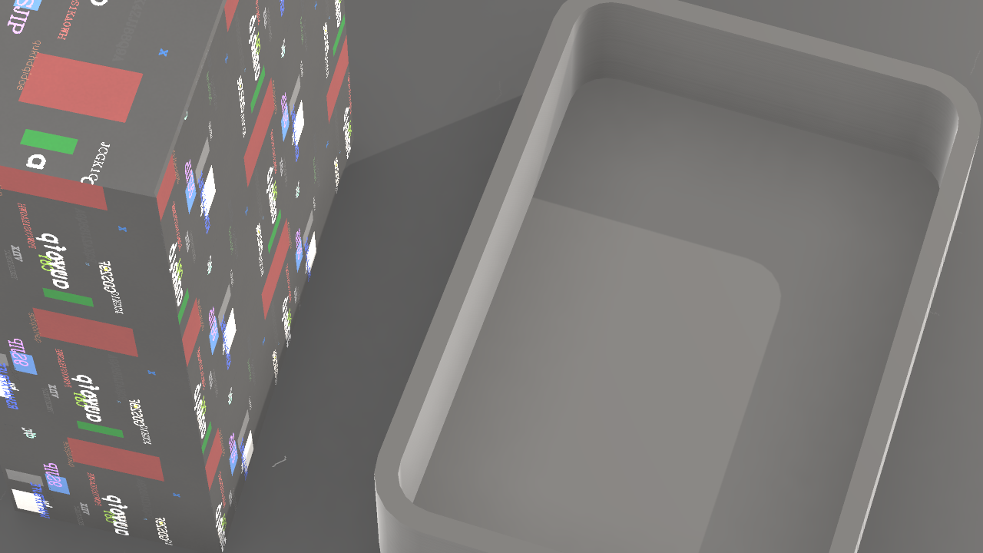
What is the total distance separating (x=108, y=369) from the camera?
803mm

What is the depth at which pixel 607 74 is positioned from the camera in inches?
38.71

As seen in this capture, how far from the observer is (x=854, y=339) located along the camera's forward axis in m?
0.932

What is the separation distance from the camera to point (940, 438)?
916mm

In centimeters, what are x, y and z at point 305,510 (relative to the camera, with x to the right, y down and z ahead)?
(-5.9, 7.4, 90.3)

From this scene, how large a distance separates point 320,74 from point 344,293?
0.085m

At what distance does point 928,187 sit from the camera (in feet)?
3.158

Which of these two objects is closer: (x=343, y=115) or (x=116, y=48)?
(x=116, y=48)

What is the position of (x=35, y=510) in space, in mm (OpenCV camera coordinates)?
(-143, 73, 898)

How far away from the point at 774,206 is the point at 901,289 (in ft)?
0.169

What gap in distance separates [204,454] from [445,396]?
98mm

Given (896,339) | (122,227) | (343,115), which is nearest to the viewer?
(122,227)

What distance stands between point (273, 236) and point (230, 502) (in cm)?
8.6

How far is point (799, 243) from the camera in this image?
95.1 centimetres

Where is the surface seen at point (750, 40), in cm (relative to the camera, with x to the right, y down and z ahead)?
(8.5, -7.8, 94.2)

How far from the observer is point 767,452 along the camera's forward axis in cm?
91.0

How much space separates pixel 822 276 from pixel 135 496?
23.9 centimetres

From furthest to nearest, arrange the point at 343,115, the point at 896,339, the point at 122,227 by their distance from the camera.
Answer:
the point at 343,115
the point at 896,339
the point at 122,227

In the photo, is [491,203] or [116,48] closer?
[116,48]

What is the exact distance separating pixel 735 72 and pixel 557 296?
98mm

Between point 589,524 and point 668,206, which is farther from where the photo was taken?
point 668,206

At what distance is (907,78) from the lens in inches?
36.70

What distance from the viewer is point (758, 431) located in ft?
3.000
